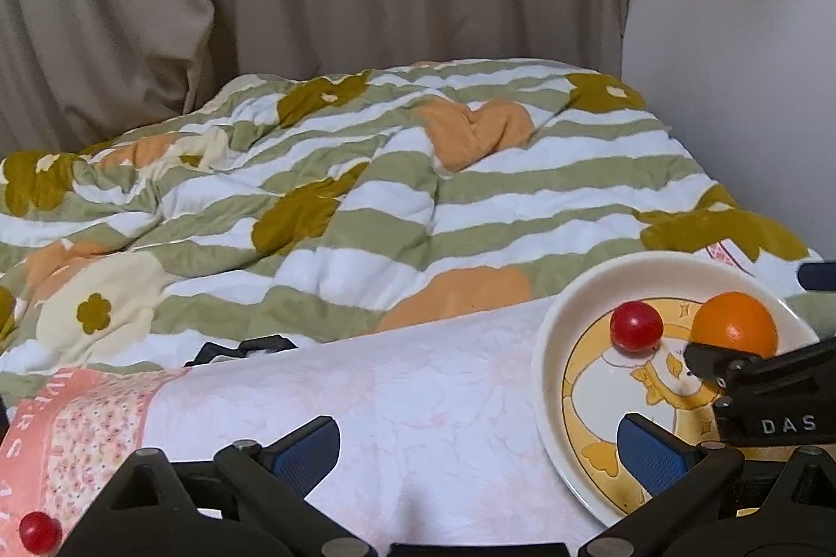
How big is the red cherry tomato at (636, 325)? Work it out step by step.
Actual size ≈ 3.1 cm
Edge pixels: (636, 300), (636, 351)
Size in pixels = 351 - 300 = 51 px
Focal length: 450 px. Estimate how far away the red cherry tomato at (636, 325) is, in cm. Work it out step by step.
Distance from the camera = focal length · actual size / size in pixels = 450 · 3.1 / 51 = 27.4 cm
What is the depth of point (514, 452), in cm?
23.8
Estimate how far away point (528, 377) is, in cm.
26.7
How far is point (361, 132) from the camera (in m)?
0.787
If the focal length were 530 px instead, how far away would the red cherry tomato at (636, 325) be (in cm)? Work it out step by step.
Distance from the camera = focal length · actual size / size in pixels = 530 · 3.1 / 51 = 32.2 cm
